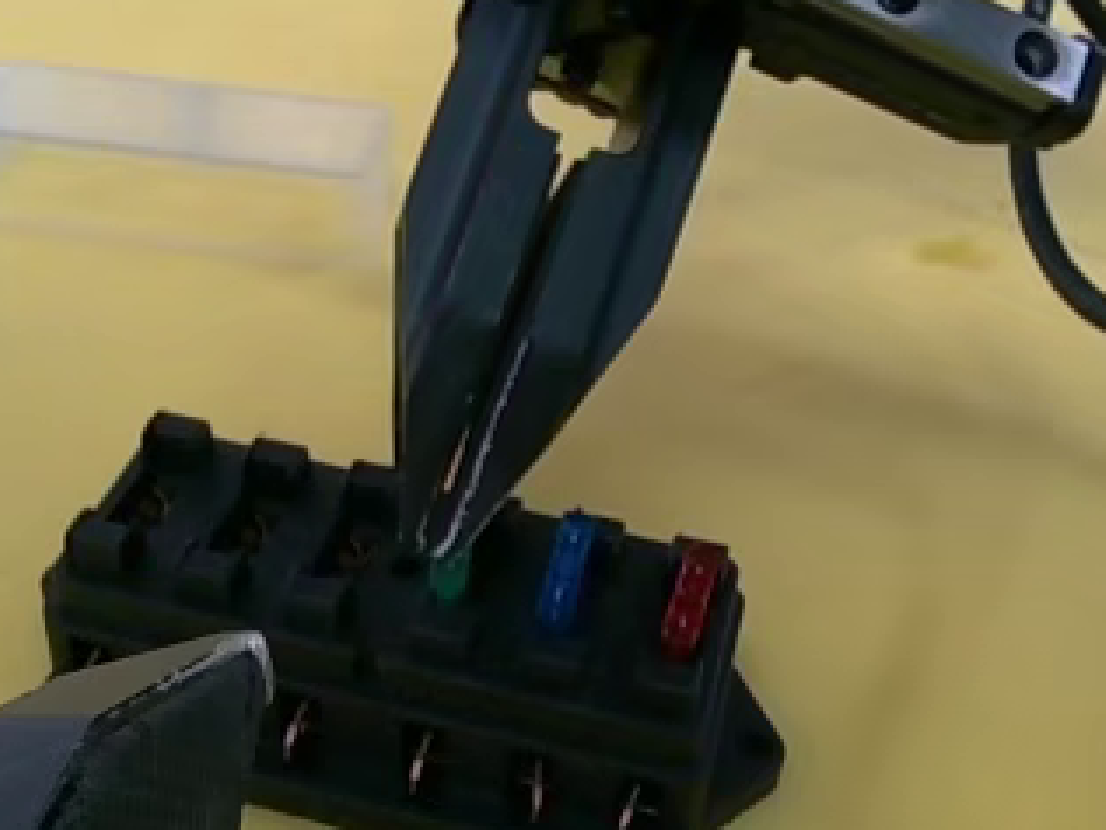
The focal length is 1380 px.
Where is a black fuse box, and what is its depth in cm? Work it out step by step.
Position in the image: (530, 709)
Edge pixels: (52, 571), (783, 749)
Apparent span = sqrt((783 - 52)**2 + (749 - 571)**2) = 752 px
Physical span ~ 10.5 cm
Depth = focal length * physical span / apparent span = 1380 * 10.5 / 752 = 19.3 cm
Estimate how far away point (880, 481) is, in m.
0.259
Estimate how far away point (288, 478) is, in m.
0.195
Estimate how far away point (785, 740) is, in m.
0.209
